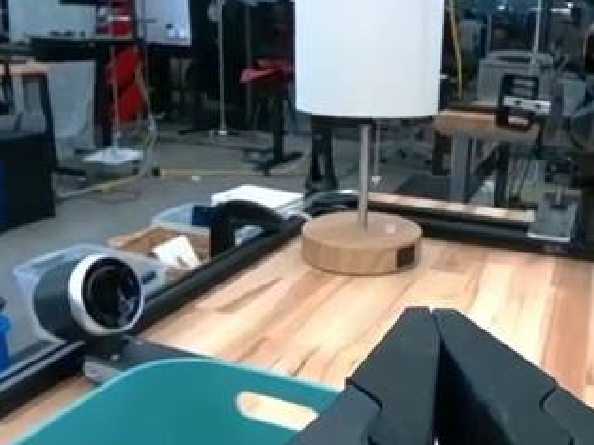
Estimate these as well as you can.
Looking through the camera, point 121,124 is about 5.42m away.
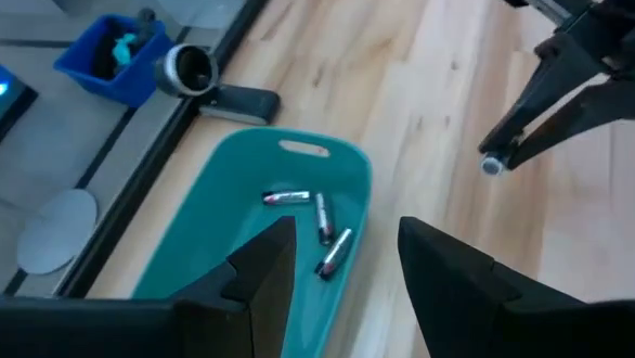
Looking through the camera, point 80,285 is about 0.36m away.
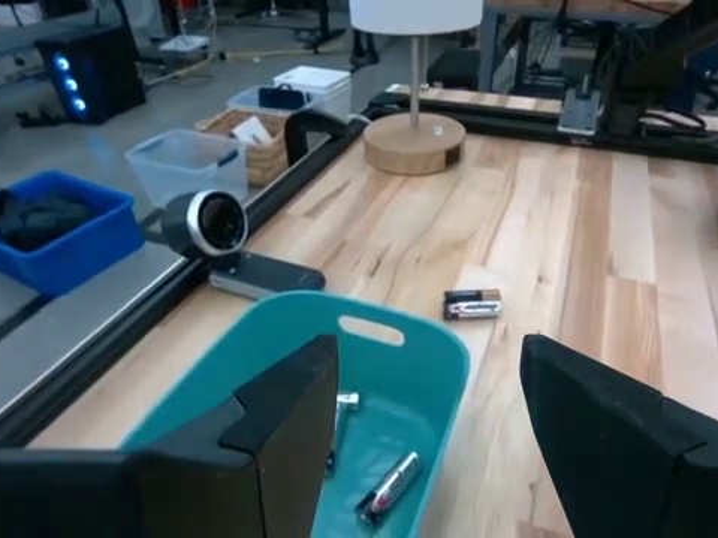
Looking through the camera, point 495,45 is about 2.01m away.
